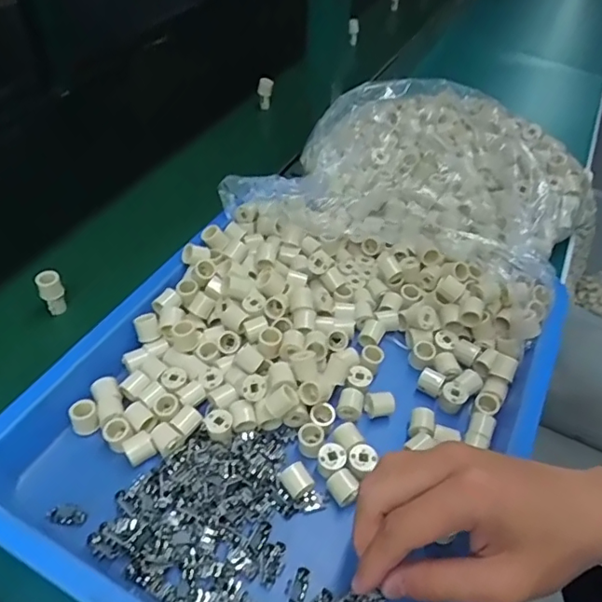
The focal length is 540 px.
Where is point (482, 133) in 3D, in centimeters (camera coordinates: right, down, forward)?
(19.2, -17.7, 57.4)

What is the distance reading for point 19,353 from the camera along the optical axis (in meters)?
0.485

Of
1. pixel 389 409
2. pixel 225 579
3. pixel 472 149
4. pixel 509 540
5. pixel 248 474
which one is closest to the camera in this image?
pixel 509 540

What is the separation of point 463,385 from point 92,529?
11.66 inches

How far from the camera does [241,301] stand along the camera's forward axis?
0.473 meters

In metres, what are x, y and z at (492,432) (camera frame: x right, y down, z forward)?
(0.148, 0.102, 0.419)

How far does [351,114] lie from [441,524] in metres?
0.466

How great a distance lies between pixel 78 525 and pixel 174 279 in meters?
0.220

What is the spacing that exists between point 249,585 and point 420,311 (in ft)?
0.836

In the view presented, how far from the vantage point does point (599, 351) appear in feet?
3.455

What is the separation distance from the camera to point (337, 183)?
0.582 m

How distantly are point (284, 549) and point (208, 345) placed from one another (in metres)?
0.173

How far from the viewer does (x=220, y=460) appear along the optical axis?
0.388 meters

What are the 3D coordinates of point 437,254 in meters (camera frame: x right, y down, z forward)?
(0.130, -0.044, 0.514)

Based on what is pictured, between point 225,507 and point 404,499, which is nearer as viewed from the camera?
point 404,499

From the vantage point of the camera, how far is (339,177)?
0.579 metres

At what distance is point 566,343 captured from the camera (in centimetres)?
107.7

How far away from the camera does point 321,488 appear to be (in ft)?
1.281

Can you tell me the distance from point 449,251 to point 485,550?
0.284 metres

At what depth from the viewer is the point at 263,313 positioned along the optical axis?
46.2 cm

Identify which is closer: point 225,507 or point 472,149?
point 225,507

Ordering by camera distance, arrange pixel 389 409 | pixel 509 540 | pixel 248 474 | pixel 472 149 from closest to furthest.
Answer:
pixel 509 540 < pixel 248 474 < pixel 389 409 < pixel 472 149

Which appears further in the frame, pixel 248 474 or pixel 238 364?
pixel 238 364
